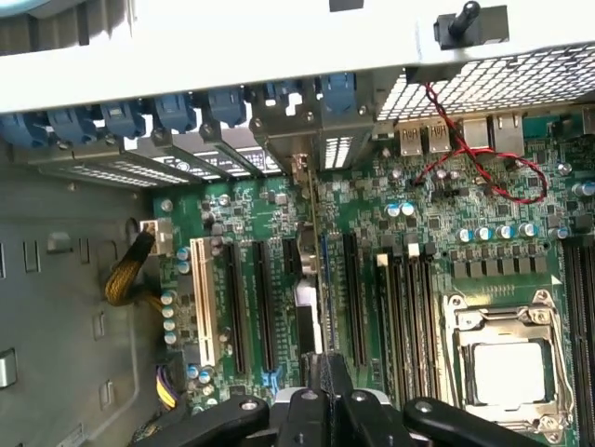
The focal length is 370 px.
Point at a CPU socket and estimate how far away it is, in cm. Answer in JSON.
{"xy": [507, 363], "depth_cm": 23.7}
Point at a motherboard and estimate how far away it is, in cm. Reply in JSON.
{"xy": [453, 291], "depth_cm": 24.5}
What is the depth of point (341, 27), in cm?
10.0
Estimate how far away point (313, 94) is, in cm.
13.9
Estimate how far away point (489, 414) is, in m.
0.239
